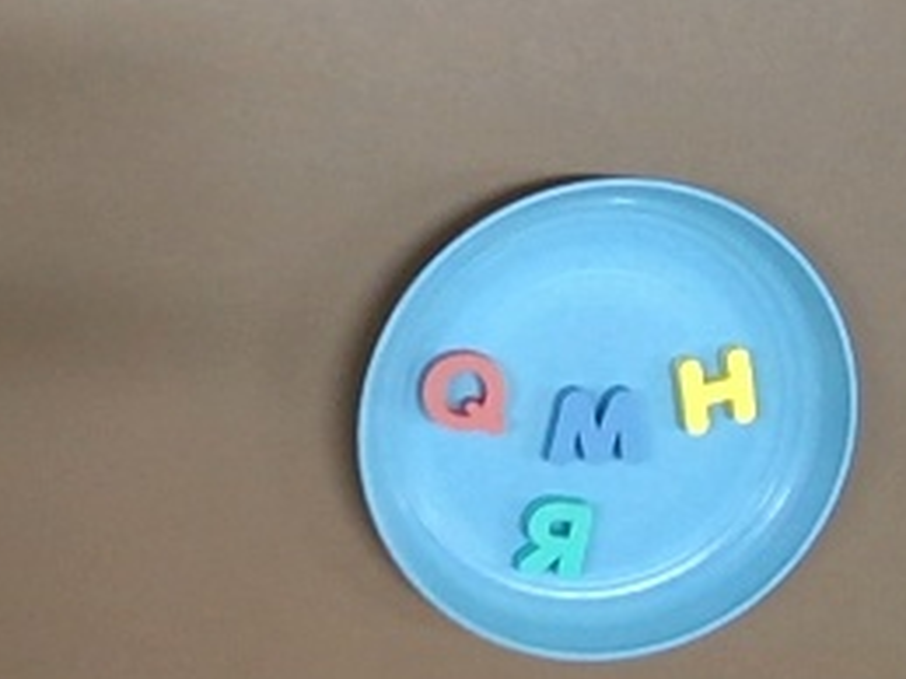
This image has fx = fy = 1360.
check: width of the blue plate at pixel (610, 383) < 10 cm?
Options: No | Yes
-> No
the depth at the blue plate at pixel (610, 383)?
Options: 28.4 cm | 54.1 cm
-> 54.1 cm
